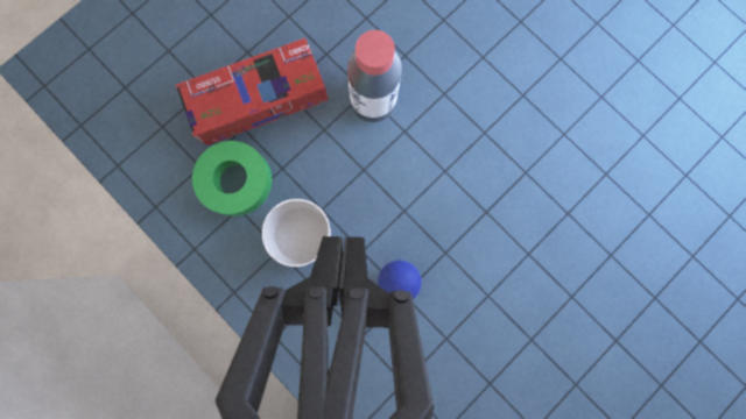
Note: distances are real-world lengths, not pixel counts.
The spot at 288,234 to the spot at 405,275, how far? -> 11.8 centimetres
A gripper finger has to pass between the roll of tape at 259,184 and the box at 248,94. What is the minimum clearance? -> 0.9 centimetres
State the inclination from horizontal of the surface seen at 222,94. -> 0°
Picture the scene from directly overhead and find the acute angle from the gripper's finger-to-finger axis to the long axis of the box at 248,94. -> 24°
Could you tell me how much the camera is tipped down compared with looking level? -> 83°
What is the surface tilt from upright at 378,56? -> 90°
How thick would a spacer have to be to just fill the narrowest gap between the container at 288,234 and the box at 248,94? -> 8.8 centimetres
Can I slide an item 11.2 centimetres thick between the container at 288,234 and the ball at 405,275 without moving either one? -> nope
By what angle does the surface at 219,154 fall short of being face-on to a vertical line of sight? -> 0°
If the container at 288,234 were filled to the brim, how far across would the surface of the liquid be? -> 5.7 centimetres
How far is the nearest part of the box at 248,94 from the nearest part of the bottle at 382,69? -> 2.2 centimetres
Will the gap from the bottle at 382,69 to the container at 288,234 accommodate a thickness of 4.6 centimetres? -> yep
